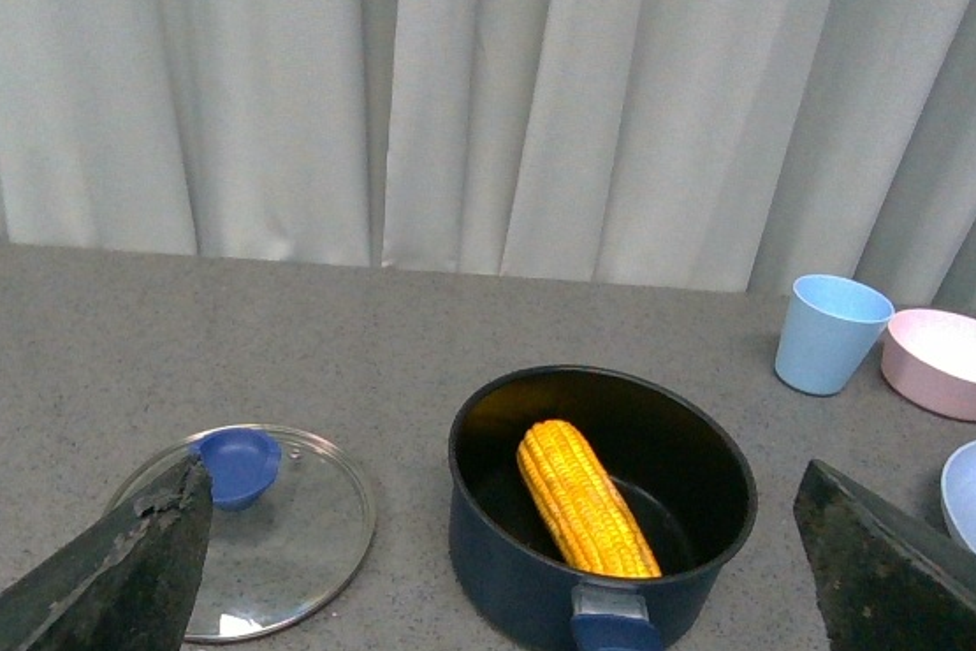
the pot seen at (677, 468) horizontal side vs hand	right
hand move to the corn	right: 76mm; down: 203mm; forward: 202mm
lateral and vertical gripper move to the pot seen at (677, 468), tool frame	right: 145mm; down: 219mm
